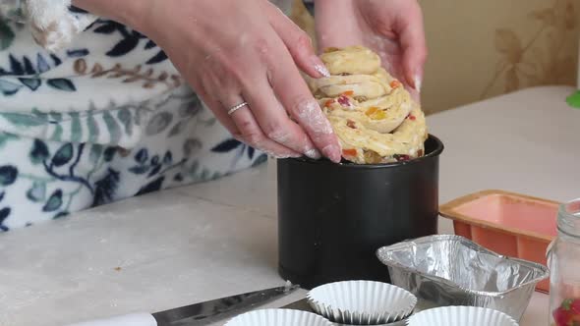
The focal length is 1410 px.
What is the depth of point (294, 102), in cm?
115.7
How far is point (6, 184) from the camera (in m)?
1.345
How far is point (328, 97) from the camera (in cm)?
120.9
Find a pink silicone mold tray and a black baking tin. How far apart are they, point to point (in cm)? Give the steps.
Pink silicone mold tray: pixel (506, 224), depth: about 127.8 cm
Black baking tin: pixel (352, 215), depth: about 116.2 cm
Offset in the image plane: about 14.6 cm
Depth offset = 127.8 - 116.2 = 11.6 cm
Total distance = sqrt(offset in the image plane^2 + depth offset^2) = sqrt(14.6^2 + 11.6^2) = 18.6 cm
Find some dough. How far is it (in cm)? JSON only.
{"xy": [369, 108], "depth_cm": 119.5}
